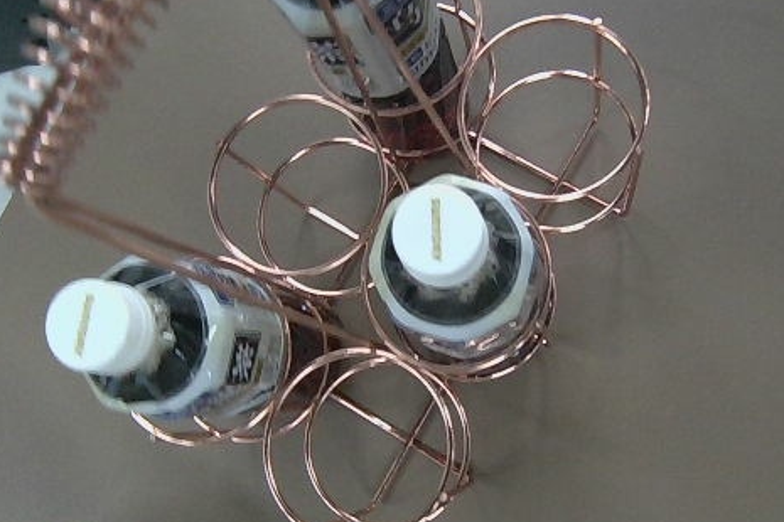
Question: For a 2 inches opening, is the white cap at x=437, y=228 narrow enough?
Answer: Yep

